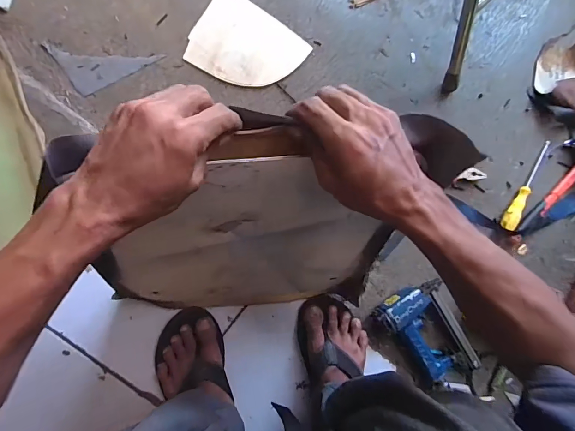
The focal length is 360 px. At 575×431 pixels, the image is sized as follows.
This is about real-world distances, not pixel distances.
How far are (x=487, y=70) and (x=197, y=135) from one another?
0.697m

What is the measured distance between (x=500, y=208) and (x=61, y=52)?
2.818 feet

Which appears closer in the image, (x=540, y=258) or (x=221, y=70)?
(x=221, y=70)

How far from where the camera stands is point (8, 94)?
0.580m

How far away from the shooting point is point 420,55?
0.699 meters

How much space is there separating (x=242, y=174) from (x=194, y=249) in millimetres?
159

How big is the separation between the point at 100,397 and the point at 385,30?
0.820 metres

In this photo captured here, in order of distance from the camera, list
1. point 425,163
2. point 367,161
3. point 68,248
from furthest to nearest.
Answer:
point 425,163, point 367,161, point 68,248

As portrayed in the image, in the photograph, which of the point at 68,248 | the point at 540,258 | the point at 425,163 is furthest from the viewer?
the point at 540,258

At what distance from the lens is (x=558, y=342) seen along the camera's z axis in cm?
30.2

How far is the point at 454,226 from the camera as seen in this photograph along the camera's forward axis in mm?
304

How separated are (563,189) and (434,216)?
1.937ft

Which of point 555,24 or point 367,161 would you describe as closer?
point 367,161

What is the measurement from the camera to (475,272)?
305 millimetres

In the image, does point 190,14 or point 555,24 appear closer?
point 190,14

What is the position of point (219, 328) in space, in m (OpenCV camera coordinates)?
(-0.116, 0.193, 0.610)

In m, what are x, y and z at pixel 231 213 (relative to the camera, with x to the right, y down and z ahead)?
(-0.060, -0.002, 0.386)

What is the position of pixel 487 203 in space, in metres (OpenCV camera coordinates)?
(0.390, -0.023, 0.699)

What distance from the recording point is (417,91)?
695 mm

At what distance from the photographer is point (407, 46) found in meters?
0.697

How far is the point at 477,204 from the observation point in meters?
0.698

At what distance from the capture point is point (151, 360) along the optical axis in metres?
0.601

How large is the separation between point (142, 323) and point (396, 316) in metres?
0.434
